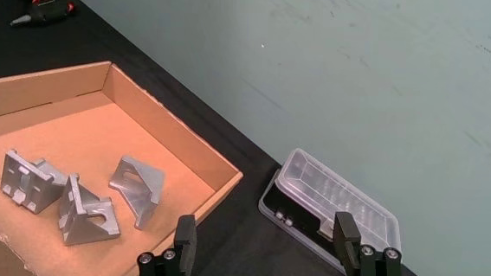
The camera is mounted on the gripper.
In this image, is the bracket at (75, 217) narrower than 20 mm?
no
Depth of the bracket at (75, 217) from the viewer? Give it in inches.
8.9 in
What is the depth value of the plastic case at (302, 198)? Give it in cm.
35.9 cm
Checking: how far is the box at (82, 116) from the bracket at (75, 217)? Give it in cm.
15.5 cm
